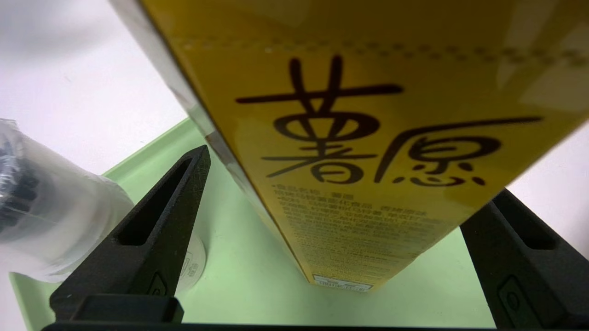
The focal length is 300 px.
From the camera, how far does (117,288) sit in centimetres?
6.1

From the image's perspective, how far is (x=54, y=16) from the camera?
1.188 feet

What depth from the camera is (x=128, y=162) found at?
0.250m

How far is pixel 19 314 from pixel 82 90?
206mm

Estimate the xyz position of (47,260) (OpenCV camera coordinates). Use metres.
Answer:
(-0.083, 0.031, 0.098)

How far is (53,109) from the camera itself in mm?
293

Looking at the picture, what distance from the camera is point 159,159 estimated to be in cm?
25.7

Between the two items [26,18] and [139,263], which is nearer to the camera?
[139,263]

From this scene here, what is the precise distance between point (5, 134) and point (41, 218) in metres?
0.026

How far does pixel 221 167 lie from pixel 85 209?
0.147 meters

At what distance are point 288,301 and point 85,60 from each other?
1.082ft

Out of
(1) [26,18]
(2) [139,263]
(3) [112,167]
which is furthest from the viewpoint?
(1) [26,18]

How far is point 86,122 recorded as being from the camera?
0.928ft

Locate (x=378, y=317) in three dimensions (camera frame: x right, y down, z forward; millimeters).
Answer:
(52, 97, 191)

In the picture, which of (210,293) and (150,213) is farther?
(210,293)

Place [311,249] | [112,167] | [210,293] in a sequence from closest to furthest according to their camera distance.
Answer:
[311,249] → [210,293] → [112,167]

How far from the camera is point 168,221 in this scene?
8.0cm

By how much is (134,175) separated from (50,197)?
0.173 metres

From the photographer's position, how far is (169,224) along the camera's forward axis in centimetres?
8.0

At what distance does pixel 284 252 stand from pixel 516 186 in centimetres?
18.4

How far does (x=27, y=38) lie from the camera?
0.346 meters

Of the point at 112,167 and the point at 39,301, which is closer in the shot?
the point at 39,301

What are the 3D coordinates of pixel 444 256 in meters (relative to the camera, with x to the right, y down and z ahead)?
(0.102, 0.061, 0.205)
